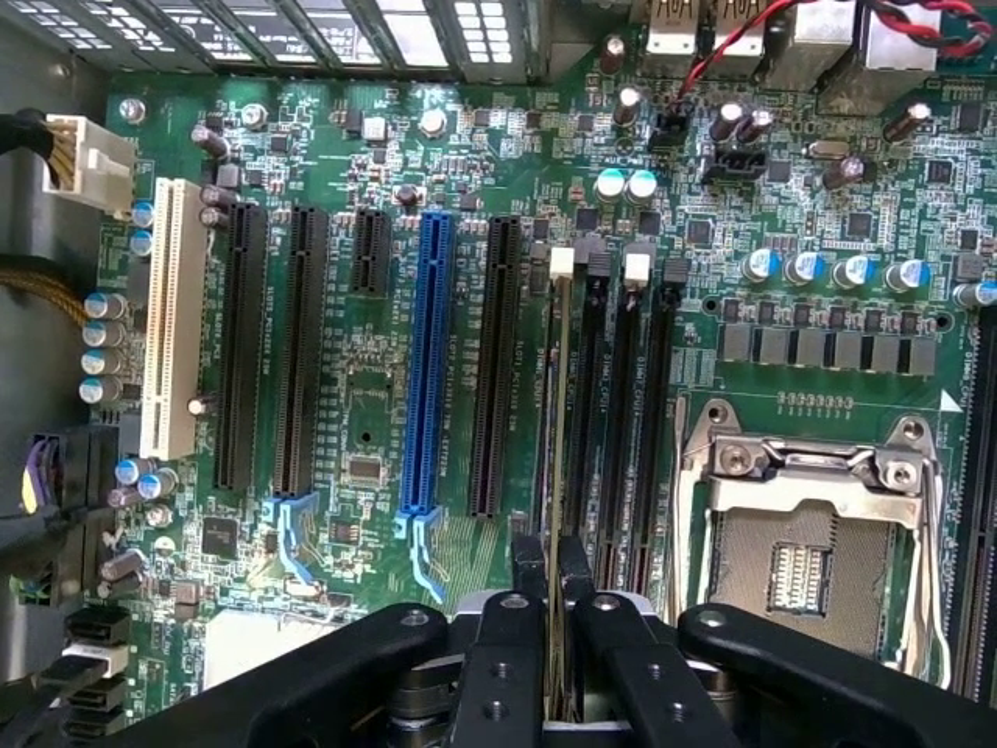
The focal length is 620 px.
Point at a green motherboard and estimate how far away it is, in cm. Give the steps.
Location: (759, 346)
Endpoints: (255, 392), (973, 366)
Size in pixels = √((973 − 255)² + (392 − 366)²) = 718 px
Physical size ≈ 21.8 cm
Depth = focal length × physical size / size in pixels = 620 × 21.8 / 718 = 18.8 cm
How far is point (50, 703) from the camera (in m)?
0.185
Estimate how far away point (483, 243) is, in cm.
19.0
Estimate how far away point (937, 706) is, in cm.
7.7
